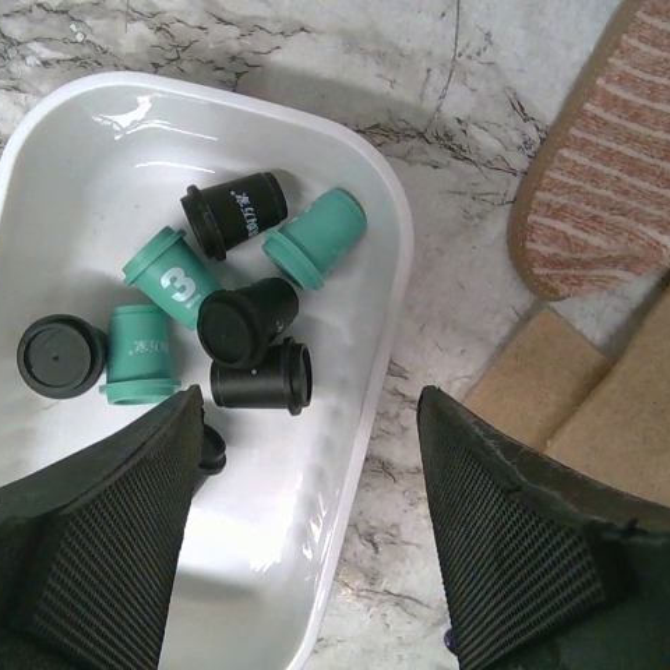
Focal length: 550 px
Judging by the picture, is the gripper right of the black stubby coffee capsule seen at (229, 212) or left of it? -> right
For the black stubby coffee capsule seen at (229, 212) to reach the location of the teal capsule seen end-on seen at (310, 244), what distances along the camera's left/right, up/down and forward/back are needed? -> 3.6 cm right, 1.4 cm down and 0.3 cm forward
